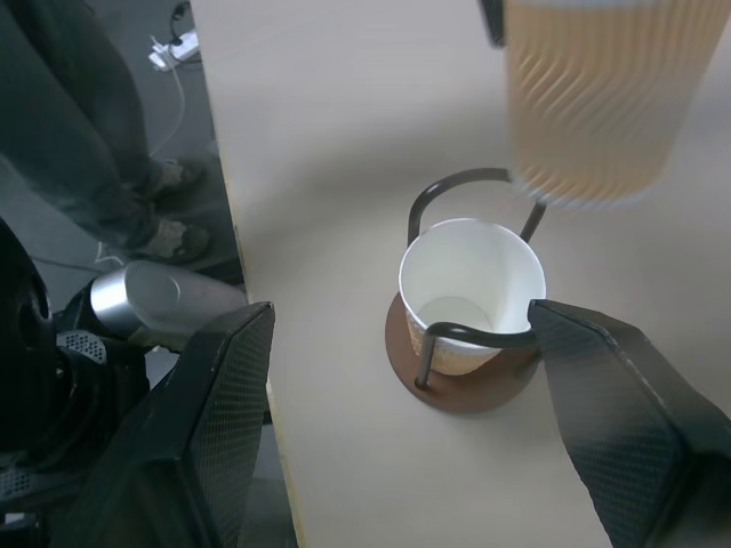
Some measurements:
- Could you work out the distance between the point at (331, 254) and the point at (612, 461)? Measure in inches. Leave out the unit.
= 11.3
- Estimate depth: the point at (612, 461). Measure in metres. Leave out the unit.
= 0.071
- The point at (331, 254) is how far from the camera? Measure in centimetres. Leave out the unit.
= 34.9
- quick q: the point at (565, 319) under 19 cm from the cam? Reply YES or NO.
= YES
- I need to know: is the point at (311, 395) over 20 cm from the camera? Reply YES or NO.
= YES
